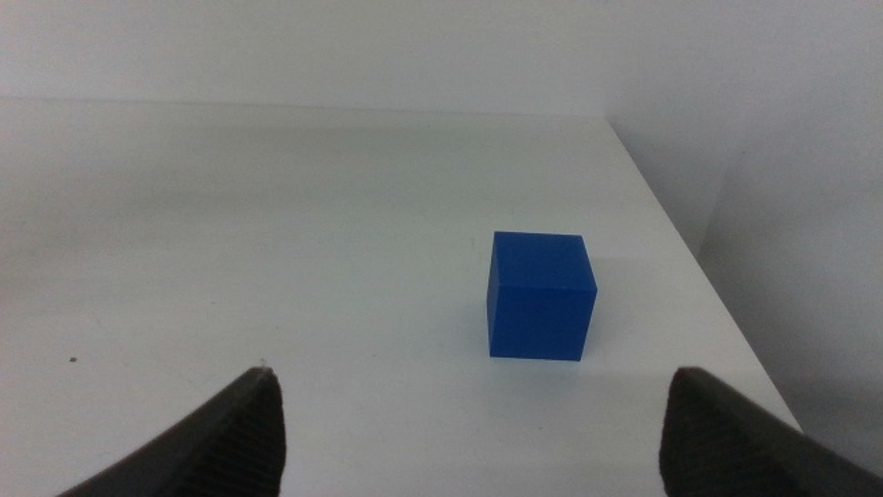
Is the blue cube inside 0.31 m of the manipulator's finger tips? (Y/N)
Y
